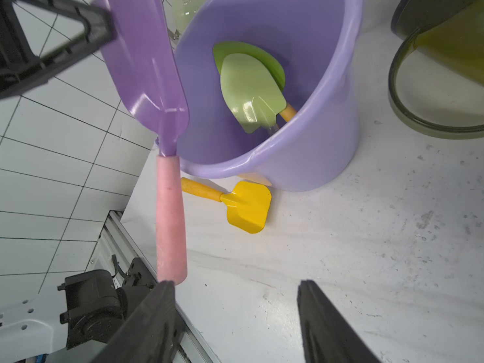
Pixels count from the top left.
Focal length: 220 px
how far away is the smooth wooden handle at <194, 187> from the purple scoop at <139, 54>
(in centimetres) 27.9
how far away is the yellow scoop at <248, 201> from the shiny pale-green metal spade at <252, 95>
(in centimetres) 15.1
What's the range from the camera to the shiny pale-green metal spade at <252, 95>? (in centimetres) 28.5
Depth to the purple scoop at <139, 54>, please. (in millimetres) 147
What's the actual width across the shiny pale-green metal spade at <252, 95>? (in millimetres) 66
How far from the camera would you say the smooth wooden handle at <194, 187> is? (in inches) 15.9
